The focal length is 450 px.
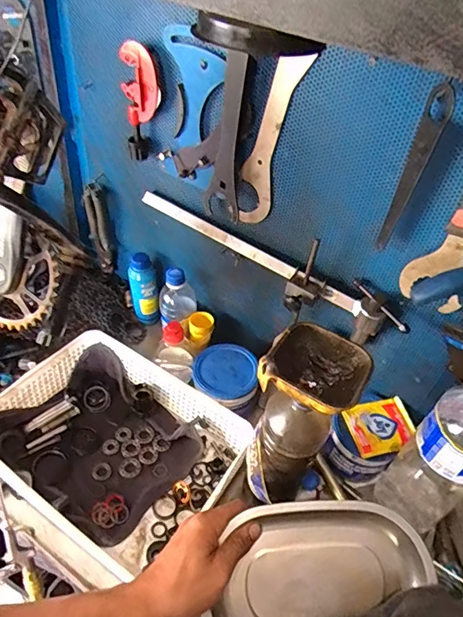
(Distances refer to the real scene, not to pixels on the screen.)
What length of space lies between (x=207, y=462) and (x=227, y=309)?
251 millimetres

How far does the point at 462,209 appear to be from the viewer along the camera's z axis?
0.46 metres

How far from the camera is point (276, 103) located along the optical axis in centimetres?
52.3

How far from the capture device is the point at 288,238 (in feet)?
2.07

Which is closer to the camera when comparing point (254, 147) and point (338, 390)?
point (338, 390)

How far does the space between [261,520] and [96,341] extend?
41.8 cm

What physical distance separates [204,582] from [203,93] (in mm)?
532

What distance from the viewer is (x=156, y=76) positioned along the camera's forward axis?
577 mm

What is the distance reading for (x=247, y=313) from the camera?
2.507ft

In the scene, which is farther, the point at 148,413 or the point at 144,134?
the point at 148,413

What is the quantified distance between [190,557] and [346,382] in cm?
22.1

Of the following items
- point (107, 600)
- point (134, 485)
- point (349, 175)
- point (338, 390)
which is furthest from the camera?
point (134, 485)

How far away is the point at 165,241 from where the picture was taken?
2.547 feet

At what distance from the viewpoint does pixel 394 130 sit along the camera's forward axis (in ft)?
1.59

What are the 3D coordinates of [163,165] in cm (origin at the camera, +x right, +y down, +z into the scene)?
(-9.7, -20.4, 64.6)

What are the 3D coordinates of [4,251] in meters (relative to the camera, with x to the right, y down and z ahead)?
(-0.265, -0.066, 0.530)

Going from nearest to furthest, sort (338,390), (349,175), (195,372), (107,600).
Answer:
(107,600) → (338,390) → (349,175) → (195,372)

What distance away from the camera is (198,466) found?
2.170 ft

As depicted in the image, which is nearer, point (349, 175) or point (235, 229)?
point (349, 175)

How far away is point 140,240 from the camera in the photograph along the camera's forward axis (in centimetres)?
80.9

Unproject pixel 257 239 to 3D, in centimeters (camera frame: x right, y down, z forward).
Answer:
(3.8, -10.0, 65.4)

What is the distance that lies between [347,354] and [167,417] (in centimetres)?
34.9

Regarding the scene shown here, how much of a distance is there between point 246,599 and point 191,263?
49.1cm
